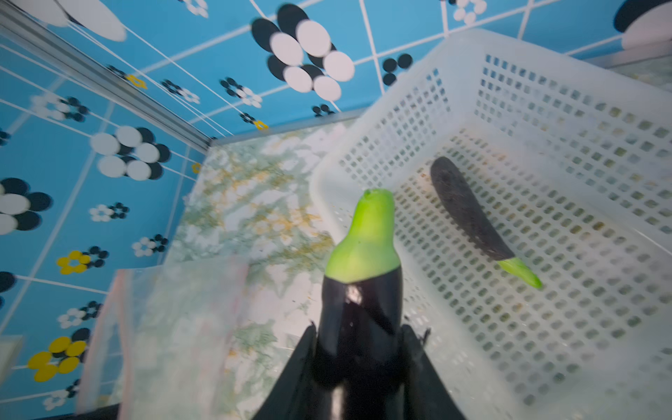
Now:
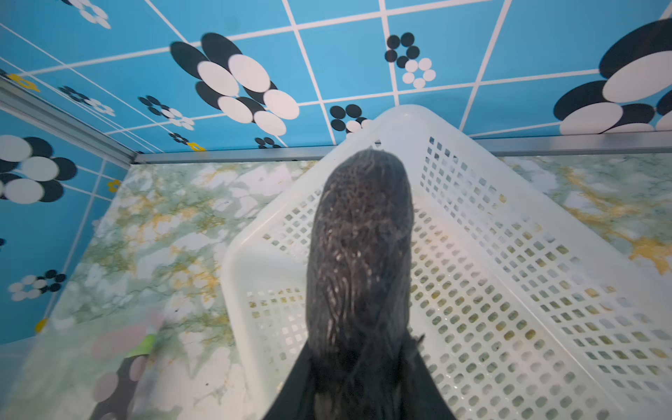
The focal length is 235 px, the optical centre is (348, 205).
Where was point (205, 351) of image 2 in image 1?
[289, 277]
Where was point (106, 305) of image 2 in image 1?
[204, 254]
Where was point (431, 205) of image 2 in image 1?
[486, 131]
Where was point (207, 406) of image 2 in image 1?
[296, 316]
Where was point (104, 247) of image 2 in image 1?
[197, 212]
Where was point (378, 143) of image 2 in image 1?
[435, 72]
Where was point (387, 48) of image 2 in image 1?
out of view
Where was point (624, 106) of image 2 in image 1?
out of view
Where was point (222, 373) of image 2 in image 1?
[305, 290]
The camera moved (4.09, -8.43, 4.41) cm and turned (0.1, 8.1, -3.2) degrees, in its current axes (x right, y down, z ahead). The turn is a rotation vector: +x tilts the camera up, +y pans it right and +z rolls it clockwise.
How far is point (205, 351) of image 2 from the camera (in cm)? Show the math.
In image 1: (289, 277)
Lens distortion: small, but non-square pixels can throw off triangulation
Depth by eye ≈ 32.0 cm
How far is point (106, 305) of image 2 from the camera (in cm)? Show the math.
In image 1: (204, 254)
Lens distortion: small
Without the rotation = (204, 254) rotated by (-0.1, -8.1, 3.2) degrees = (151, 250)
Shift in y = 250 - 305 = -55 px
Pixels from centre = 250 - 205 = 45 px
Depth = (focal length · move down - pixels from centre · move ahead) / shift = (235 · (-8.43) - 45 · 4.41) / (-55) = (-1981.05 - 198.45) / (-55) = -2179.5 / (-55) = 39.6 cm
